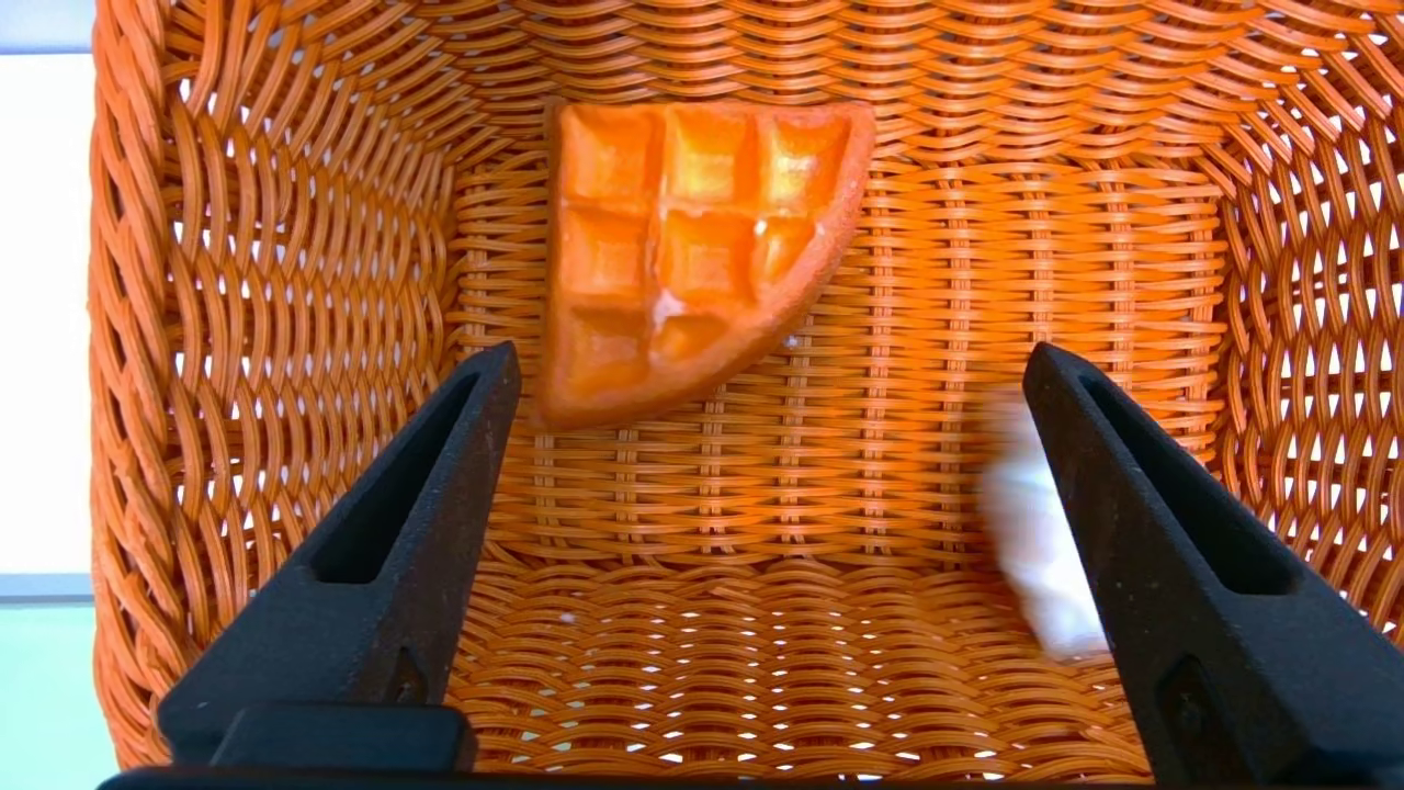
From the image, the width of the orange-brown waffle wedge at 686,251 is estimated at 69 millimetres.
